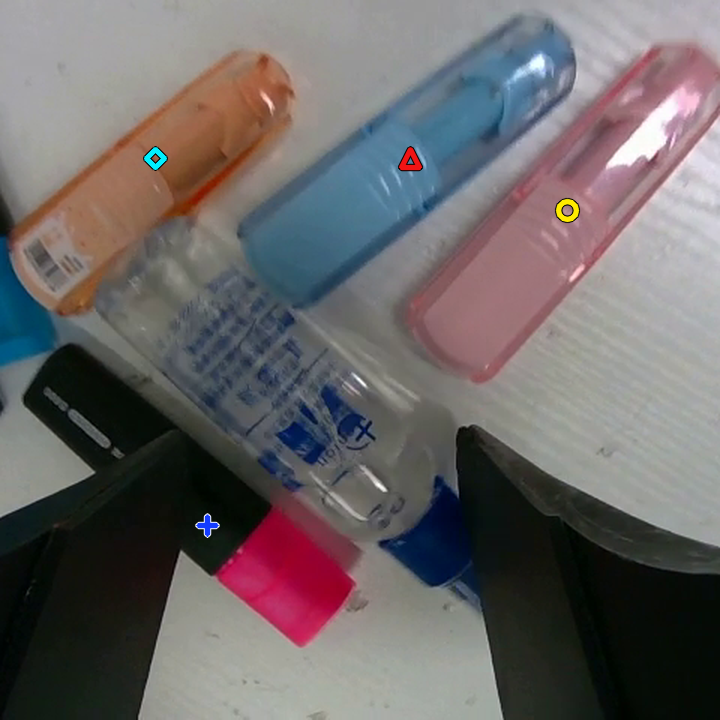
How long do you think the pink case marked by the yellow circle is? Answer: Maybe 8.6 cm.
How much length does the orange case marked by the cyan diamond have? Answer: around 8.4 cm
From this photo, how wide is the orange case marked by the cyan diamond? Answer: Somewhere near 2.1 cm.
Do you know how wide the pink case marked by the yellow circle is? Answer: About 2.4 cm.
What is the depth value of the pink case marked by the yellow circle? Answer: Somewhere near 12.7 cm.
